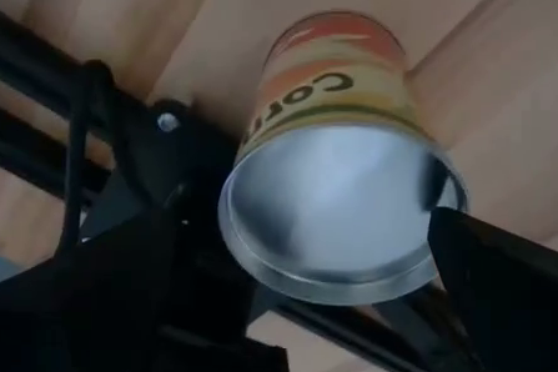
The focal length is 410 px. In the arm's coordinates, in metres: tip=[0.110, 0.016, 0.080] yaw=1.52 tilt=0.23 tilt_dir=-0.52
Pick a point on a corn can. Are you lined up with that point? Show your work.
Corn can: pixel (336, 167)
Going straight down, the gripper lands at: (311, 216)
Gap right in the picture: about 0.005 m
Gap up in the picture: about 0.015 m
Picture right, in the arm's axes = (cos(yaw), sin(yaw)) = (cos(1.52), sin(1.52)) = (0.051, 0.999)
Picture up, in the arm's axes = (-sin(yaw), cos(yaw)) = (-0.999, 0.051)
Move = gap right * picture right + gap up * picture up = 0.005 * (0.051, 0.999) + 0.015 * (-0.999, 0.051) = (-0.015, 0.006) m
Target = tip + move = (0.110, 0.016) + (-0.015, 0.006) = (0.095, 0.022) m
Length of the move = sqrt((-0.015)^2 + 0.006^2) = 0.016 m
Lined up (within 0.02 m)? 0.016 < 0.02, so yes
